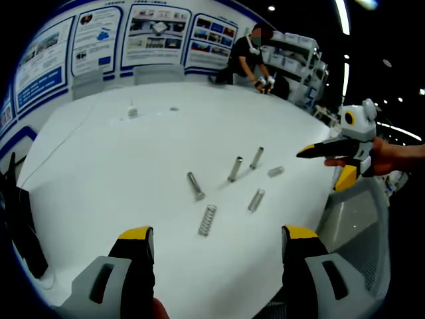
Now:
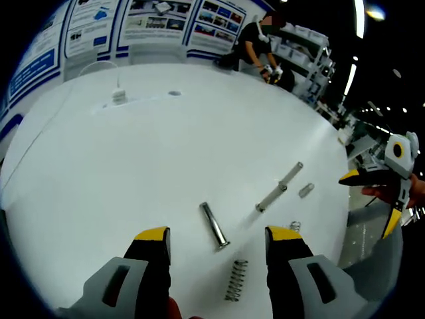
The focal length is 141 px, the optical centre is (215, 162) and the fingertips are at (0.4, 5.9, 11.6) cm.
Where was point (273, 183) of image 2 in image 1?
[245, 165]
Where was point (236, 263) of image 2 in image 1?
[208, 209]
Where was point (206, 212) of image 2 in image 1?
[191, 178]
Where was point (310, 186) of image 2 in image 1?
[281, 168]
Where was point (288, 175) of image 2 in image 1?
[255, 157]
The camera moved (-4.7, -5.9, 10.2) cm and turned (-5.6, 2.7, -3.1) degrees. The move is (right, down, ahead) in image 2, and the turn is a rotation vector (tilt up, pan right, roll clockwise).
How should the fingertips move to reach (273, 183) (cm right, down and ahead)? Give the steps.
Match in image 1: (245, 165)
Lens distortion: too large to triangulate
Depth ≈ 23.8 cm
Right of the camera ≈ 10.7 cm
Down from the camera ≈ 3.8 cm
Offset = (right, down, depth) - fingertips = (10.7, 3.8, 23.8) - (0.4, 5.9, 11.6) = (10.3, -2.1, 12.2) cm
Is that point where the fingertips would close? no
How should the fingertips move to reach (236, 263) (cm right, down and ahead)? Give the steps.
Match in image 1: (208, 209)
Lens distortion: too large to triangulate
Depth ≈ 12.5 cm
Right of the camera ≈ 2.3 cm
Down from the camera ≈ 11.1 cm
Offset = (right, down, depth) - fingertips = (2.3, 11.1, 12.5) - (0.4, 5.9, 11.6) = (1.9, 5.2, 0.9) cm
Is that point where the fingertips would close? no
